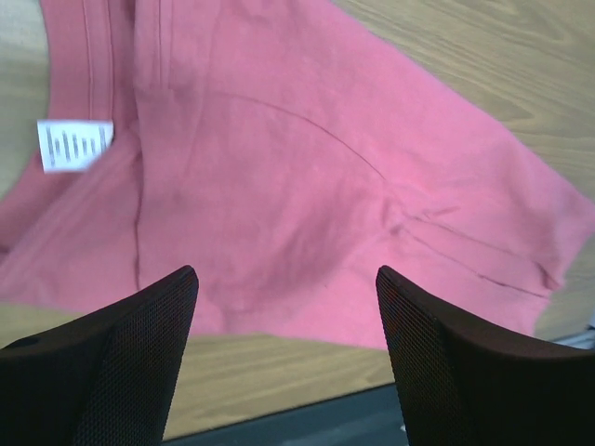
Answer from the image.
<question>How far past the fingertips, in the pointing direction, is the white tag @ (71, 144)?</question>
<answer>7.4cm</answer>
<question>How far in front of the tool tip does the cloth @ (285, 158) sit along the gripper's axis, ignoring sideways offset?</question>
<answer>11.8cm</answer>
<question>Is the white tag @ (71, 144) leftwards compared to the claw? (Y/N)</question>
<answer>Y</answer>
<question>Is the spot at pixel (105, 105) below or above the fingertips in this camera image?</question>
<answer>above</answer>
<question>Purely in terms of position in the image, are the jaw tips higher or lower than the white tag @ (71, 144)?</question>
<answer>lower</answer>
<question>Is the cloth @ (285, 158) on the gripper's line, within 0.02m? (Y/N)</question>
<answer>N</answer>
